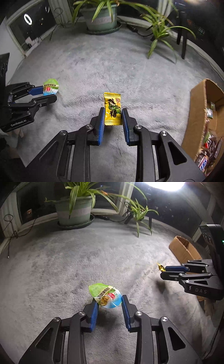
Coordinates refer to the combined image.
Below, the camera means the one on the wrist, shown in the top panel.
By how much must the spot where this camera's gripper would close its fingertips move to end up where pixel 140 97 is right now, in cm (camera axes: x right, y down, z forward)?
(5.4, -1.9, 3.1)

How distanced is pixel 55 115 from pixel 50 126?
30 mm

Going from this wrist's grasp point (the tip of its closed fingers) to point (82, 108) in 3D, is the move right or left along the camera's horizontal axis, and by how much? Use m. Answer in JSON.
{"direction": "left", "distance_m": 0.060}

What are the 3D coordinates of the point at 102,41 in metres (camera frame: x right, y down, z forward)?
(-0.032, -0.159, 0.259)

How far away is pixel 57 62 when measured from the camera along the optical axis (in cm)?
23.7

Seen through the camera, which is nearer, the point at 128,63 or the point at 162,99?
the point at 162,99

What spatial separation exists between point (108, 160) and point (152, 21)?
0.321 meters

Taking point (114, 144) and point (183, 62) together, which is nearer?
point (114, 144)

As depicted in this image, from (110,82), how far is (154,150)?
0.515 feet

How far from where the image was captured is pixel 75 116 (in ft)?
0.504

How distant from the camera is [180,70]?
18.3 centimetres

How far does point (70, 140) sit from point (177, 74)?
0.253 metres

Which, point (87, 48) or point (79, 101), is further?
point (87, 48)

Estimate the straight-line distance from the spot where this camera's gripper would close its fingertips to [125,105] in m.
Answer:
0.036

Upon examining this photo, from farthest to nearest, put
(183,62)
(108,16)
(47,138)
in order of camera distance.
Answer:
(108,16) > (183,62) > (47,138)

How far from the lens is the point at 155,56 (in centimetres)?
20.9

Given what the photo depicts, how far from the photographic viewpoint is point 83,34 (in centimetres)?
30.5

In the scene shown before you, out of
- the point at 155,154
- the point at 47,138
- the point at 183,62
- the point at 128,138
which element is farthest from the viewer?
the point at 183,62

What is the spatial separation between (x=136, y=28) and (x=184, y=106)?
31.8 cm

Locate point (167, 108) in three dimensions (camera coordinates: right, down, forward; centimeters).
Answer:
(10.9, 3.9, 14.4)

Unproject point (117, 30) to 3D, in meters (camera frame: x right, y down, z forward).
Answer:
(0.019, -0.231, 0.289)

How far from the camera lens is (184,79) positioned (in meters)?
0.168

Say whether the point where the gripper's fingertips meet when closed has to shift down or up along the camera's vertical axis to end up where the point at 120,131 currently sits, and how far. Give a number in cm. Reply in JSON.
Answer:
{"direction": "down", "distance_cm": 3.7}

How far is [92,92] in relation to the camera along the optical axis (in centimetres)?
17.5

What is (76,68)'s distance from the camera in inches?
8.37

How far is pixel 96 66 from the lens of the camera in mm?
206

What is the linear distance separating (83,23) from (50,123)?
0.527 metres
